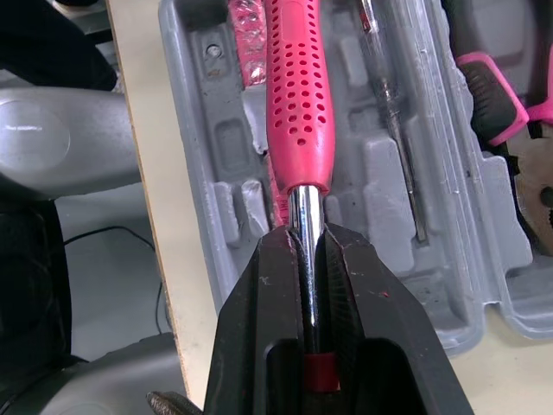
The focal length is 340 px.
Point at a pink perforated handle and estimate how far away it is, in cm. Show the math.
Location: (300, 114)
Endpoints: (267, 96), (330, 96)
Span in the image = 330 − 267 = 63 px
True span ≈ 2.1 cm
Distance from the camera = focal length × true span / span in the image = 340 × 2.1 / 63 = 11.3 cm
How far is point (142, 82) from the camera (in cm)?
19.0
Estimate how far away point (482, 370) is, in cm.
16.2
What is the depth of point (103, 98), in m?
0.31
